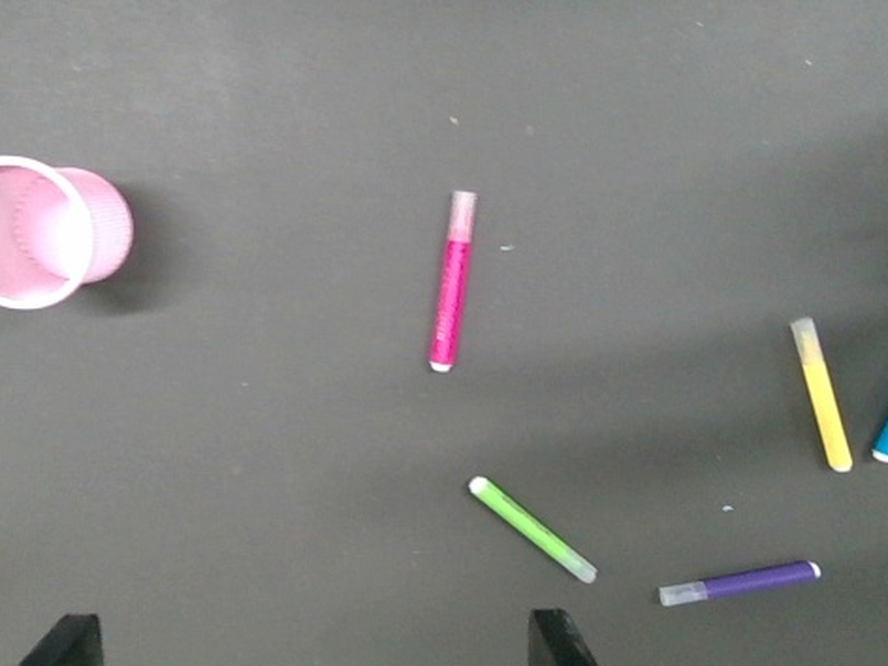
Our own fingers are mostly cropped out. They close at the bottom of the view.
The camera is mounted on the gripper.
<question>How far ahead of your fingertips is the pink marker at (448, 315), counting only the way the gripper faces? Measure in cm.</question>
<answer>Estimated 38.7 centimeters.</answer>
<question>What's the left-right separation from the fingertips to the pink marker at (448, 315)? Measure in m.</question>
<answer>Roughly 0.072 meters right.</answer>
